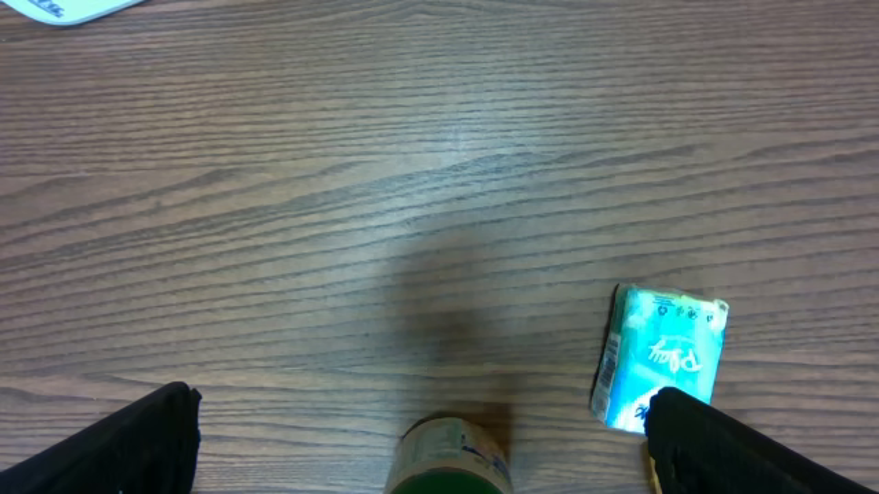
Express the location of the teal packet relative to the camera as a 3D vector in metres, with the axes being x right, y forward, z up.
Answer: 0.115, 0.223, -0.050
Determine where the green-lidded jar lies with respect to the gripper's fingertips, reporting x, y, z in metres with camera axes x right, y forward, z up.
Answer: 0.006, 0.102, -0.061
